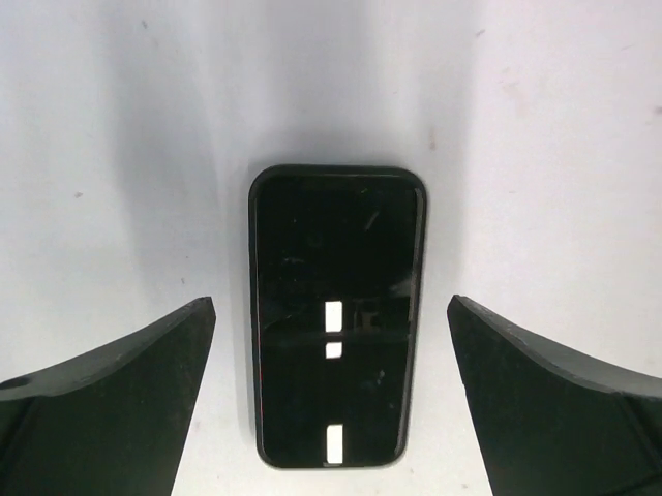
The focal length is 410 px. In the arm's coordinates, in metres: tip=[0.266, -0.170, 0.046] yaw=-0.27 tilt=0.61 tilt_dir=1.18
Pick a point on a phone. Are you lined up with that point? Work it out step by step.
Phone: at (336, 311)
Going straight down, the gripper lands at: (324, 273)
Offset right in the image ≈ 0.005 m
Offset up in the image ≈ -0.018 m
Image right, in the arm's axes = (cos(yaw), sin(yaw)) = (cos(-0.27), sin(-0.27)) = (0.964, -0.267)
Image up, in the arm's axes = (-sin(yaw), cos(yaw)) = (0.267, 0.964)
Move = offset right · image right + offset up · image up = 0.005 · (0.964, -0.267) + (-0.018) · (0.267, 0.964) = (0.000, -0.019) m
New position = tip + move = (0.266, -0.170) + (0.000, -0.019) = (0.266, -0.189) m
Length of the move = √(0.000² + (-0.019)²) = 0.019 m
Lined up (within 0.02 m)? 0.019 < 0.02, so yes
